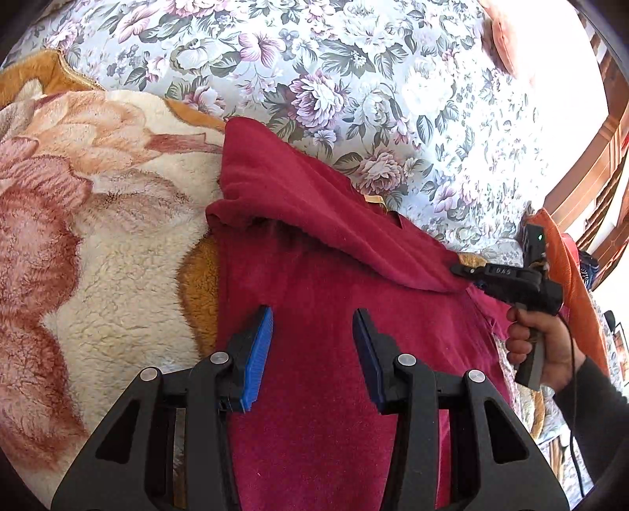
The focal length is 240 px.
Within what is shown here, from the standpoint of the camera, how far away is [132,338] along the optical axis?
7.4 centimetres

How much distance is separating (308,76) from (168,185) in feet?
0.785

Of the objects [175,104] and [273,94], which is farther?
[273,94]

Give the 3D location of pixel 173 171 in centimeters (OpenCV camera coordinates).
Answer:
(-10.3, -6.4, 15.0)

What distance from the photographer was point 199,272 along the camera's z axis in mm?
116

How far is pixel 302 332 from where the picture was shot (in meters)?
0.120

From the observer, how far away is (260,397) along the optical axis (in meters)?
0.087

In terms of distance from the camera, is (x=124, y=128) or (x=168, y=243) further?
(x=124, y=128)

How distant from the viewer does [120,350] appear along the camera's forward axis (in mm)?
67

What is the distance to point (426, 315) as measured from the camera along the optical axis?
0.198m

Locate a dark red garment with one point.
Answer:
(315, 275)

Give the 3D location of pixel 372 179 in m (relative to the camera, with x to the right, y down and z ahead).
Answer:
(0.094, -0.121, 0.356)

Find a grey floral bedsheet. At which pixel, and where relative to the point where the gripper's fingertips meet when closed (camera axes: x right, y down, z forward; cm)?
(354, 79), offset (6.0, -28.4, 13.9)

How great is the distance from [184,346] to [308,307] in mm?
69

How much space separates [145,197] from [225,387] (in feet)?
0.397

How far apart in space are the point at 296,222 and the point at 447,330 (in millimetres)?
184

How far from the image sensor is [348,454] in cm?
8.2

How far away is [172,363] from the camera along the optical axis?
3.12 inches

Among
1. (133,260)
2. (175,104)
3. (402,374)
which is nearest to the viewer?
(402,374)

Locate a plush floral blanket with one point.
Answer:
[98,220]

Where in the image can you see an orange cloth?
[570, 267]
